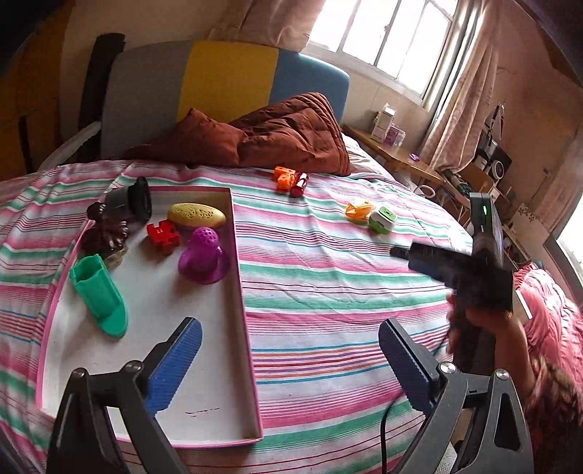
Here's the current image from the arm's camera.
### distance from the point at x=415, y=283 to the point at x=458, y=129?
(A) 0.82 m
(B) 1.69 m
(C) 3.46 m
B

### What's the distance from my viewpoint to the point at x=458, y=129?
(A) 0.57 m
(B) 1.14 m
B

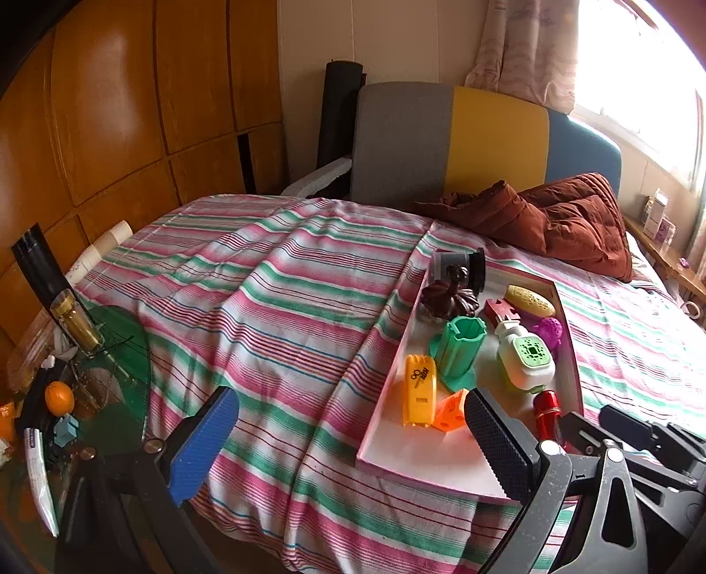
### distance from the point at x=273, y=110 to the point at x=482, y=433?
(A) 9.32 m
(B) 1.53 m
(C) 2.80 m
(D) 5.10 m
B

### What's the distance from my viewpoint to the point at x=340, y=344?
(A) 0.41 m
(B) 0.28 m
B

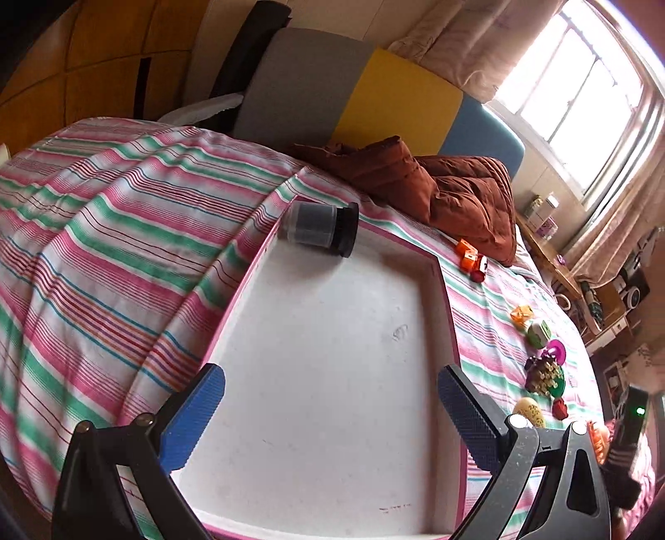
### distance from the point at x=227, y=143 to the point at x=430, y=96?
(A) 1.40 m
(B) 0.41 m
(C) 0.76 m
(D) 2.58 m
C

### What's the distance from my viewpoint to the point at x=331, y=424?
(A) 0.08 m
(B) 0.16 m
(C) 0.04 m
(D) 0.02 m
B

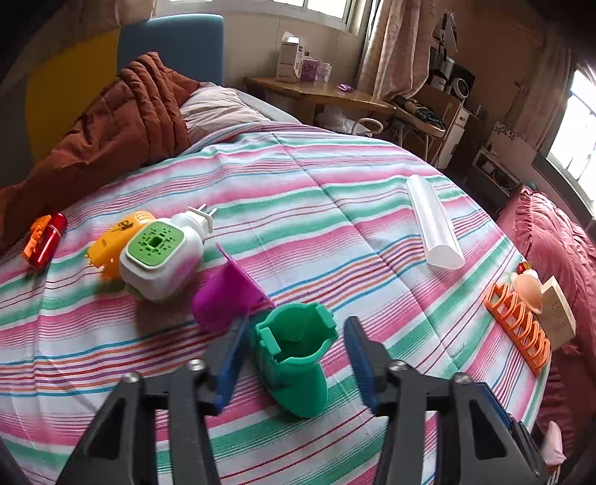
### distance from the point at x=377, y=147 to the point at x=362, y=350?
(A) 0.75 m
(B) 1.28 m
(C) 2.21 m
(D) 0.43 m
D

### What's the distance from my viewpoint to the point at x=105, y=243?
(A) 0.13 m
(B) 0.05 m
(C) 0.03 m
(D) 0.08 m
A

